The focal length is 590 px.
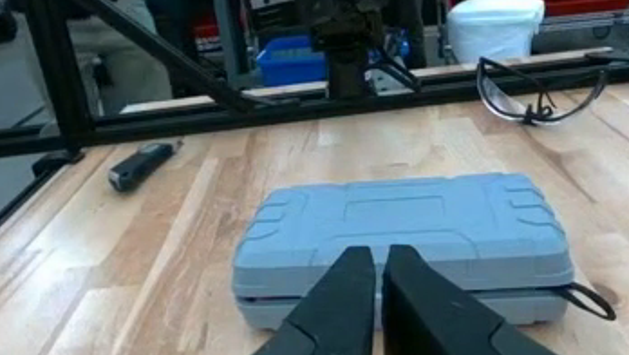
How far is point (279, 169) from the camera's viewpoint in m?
0.602

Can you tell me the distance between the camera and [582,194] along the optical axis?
18.56 inches

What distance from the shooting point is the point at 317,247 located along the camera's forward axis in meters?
0.364

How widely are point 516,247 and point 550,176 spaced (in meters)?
0.199

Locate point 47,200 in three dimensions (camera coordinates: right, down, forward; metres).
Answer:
(-0.275, 0.023, 0.606)

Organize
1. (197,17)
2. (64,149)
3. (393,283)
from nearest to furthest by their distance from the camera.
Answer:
(393,283) < (64,149) < (197,17)

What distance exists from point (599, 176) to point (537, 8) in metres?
1.992

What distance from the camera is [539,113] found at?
634 mm

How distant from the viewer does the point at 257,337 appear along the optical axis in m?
0.364

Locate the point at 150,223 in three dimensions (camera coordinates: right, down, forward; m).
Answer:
(-0.145, 0.041, 0.523)

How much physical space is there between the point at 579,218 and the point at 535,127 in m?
0.197

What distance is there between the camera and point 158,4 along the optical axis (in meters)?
2.427

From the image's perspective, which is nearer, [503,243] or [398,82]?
[503,243]

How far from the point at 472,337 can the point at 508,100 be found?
2.141 ft

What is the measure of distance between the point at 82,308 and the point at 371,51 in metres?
0.478

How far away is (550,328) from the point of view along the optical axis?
1.104ft

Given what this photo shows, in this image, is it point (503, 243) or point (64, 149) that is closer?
point (503, 243)

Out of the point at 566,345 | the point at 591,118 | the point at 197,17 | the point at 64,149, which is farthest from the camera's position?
the point at 197,17

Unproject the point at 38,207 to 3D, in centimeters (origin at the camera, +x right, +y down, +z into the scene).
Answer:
(-27.8, 3.0, 59.4)

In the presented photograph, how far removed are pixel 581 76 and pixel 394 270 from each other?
711 mm

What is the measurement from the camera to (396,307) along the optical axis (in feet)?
0.288

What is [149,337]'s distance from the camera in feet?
1.233

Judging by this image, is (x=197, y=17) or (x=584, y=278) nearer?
(x=584, y=278)
